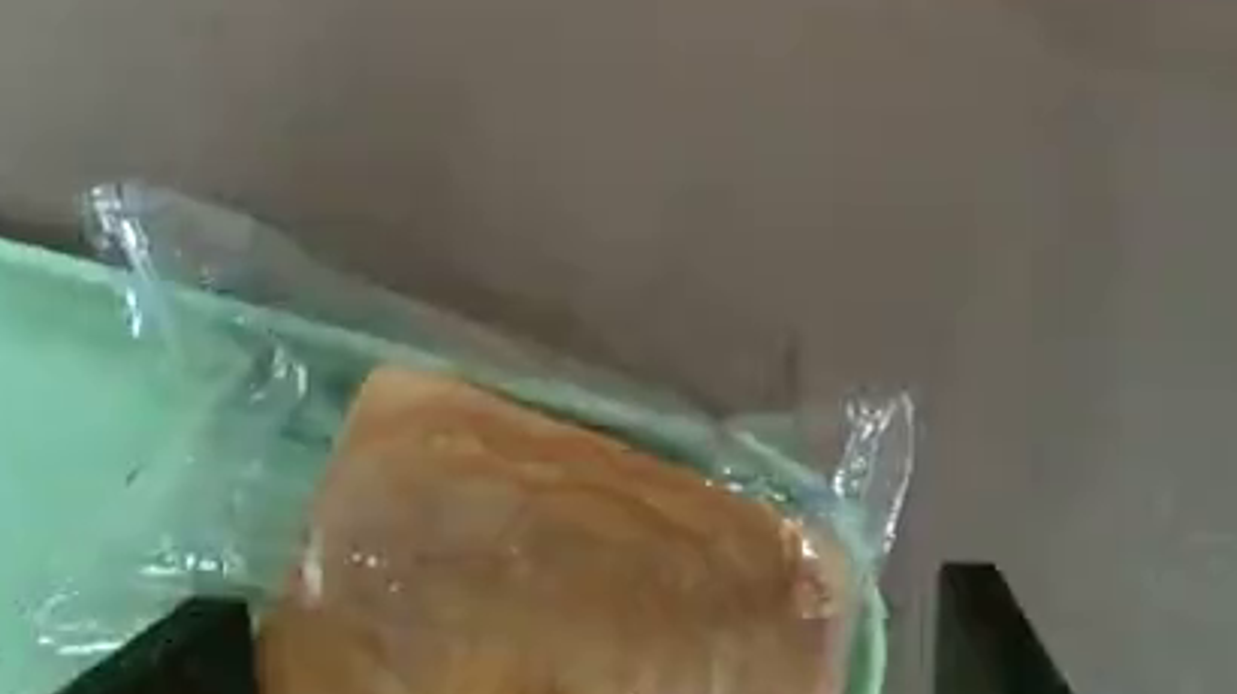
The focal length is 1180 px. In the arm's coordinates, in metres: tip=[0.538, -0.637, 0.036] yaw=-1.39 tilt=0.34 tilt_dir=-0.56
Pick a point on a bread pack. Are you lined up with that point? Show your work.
Bread pack: pixel (550, 665)
Going straight down, the gripper lands at: (600, 580)
Gap right in the picture ≈ -0.009 m
Gap up in the picture ≈ -0.008 m
Picture right, in the arm's axes = (cos(yaw), sin(yaw)) = (cos(-1.39), sin(-1.39)) = (0.180, -0.984)
Picture up, in the arm's axes = (-sin(yaw), cos(yaw)) = (0.984, 0.180)
Move = gap right · picture right + gap up · picture up = -0.009 · (0.180, -0.984) + (-0.008) · (0.984, 0.180) = (-0.009, 0.007) m
Goal = tip + move = (0.538, -0.637) + (-0.009, 0.007) = (0.529, -0.630) m
Distance to move = √((-0.009)² + 0.007²) = 0.011 m
Lined up (within 0.02 m)? 0.011 < 0.02, so yes
